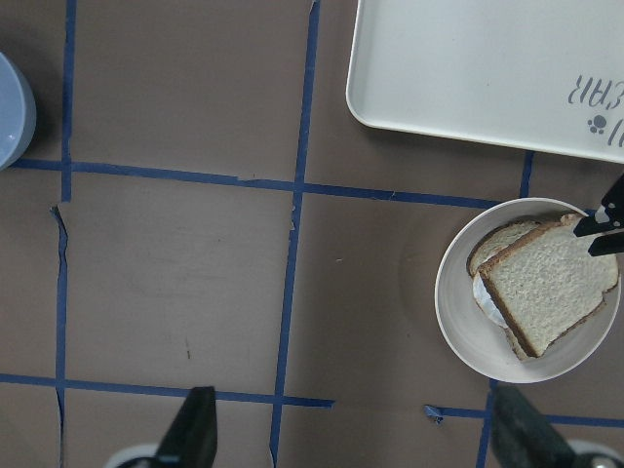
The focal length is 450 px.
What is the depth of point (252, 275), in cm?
48.8
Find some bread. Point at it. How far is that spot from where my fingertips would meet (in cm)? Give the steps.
Where the fingertips would meet: at (349, 397), depth ~ 16.0 cm
Bread: at (544, 283), depth ~ 46.0 cm
Ahead = object depth - fingertip depth = 46.0 - 16.0 = 30.0 cm
Right of the fingertips ~ 22.1 cm
Down from the fingertips ~ -0.7 cm
Straight-line distance = sqrt(ahead**2 + right**2 + down**2) = sqrt(30.0**2 + 22.1**2 + (-0.7)**2) = 37.3 cm
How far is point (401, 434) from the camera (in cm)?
51.8
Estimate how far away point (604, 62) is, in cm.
46.9
